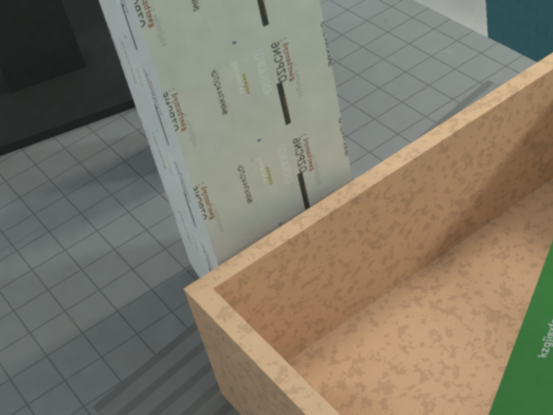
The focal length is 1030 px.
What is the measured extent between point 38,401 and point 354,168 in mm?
221

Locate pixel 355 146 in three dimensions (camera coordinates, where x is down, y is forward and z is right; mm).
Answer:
(-36, 614, 47)

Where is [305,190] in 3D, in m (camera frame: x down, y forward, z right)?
(-0.008, 0.475, 0.013)

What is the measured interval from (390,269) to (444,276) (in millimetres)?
30

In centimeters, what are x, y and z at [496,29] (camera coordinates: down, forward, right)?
(-20.8, 121.4, 25.7)

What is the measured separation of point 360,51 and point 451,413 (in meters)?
0.298

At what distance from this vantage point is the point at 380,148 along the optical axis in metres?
0.608

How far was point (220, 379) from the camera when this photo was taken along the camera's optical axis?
0.481 metres

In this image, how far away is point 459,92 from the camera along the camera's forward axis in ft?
2.076

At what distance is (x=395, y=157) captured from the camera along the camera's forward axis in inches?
19.02

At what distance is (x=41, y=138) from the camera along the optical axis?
675 mm

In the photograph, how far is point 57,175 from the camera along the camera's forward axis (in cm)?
64.8

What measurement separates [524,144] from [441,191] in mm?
56

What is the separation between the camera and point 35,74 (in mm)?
707

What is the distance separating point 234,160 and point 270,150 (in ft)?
0.056

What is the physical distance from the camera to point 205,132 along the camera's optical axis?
1.412 feet

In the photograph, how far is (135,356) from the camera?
20.66 inches
